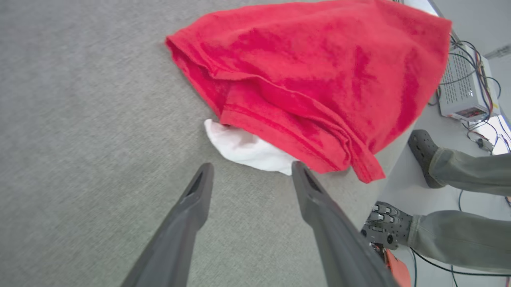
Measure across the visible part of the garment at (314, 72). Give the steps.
Real span ≈ 23.2 cm
Edges: (183, 28), (422, 109)
Span in the image = √((422 - 183)² + (109 - 28)²) = 252 px
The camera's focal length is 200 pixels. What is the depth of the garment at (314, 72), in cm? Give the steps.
Distance = focal length × real span / span in the image = 200 × 23.2 / 252 = 18.4 cm
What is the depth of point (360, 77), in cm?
17.8
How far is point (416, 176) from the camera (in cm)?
78.6
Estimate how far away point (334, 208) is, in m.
0.072
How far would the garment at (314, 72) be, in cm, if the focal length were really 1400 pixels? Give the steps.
Distance = focal length × real span / span in the image = 1400 × 23.2 / 252 = 128.9 cm
